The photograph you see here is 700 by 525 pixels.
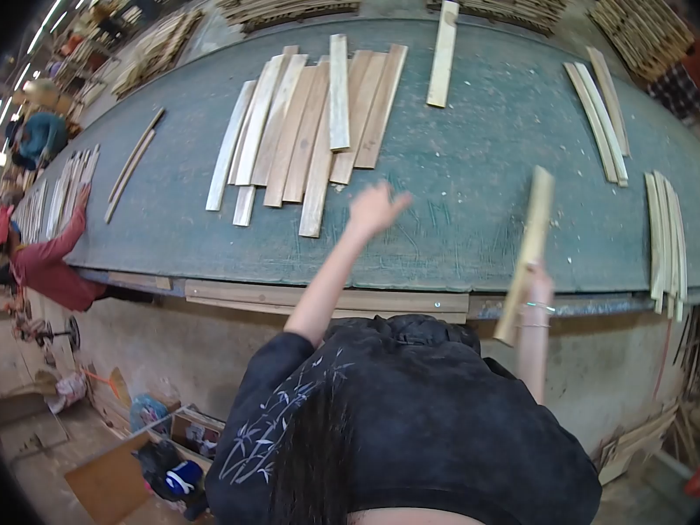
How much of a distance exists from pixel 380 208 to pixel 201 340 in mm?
1552

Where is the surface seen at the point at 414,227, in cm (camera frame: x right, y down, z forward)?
(13.6, -7.6, 56.1)

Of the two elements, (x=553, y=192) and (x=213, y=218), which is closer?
(x=553, y=192)

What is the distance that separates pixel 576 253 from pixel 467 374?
0.542 m

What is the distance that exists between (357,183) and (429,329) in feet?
1.156

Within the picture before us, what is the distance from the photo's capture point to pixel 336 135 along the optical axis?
0.559 metres

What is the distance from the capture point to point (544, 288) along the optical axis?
1.166 feet

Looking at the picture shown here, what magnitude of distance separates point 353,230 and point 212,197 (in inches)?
18.51

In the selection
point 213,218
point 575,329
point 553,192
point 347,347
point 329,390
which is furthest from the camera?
point 575,329

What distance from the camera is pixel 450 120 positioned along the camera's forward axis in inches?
21.92

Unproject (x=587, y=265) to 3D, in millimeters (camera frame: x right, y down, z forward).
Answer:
(583, 7, 471)

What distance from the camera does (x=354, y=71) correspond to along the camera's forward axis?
22.94 inches

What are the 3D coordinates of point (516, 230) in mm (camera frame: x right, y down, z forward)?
(375, -75, 521)

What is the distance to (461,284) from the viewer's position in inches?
19.81

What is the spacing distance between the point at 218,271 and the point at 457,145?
64.0cm

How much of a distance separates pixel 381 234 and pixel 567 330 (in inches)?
52.68

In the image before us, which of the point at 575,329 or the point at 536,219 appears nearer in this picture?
the point at 536,219

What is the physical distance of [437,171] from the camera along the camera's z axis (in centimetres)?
55.6

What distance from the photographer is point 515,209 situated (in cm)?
52.4

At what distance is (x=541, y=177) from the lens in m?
0.484

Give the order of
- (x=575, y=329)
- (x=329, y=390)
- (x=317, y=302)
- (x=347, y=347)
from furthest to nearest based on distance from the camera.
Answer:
1. (x=575, y=329)
2. (x=317, y=302)
3. (x=347, y=347)
4. (x=329, y=390)

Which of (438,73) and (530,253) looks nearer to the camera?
(530,253)

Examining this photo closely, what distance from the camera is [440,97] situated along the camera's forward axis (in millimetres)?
547
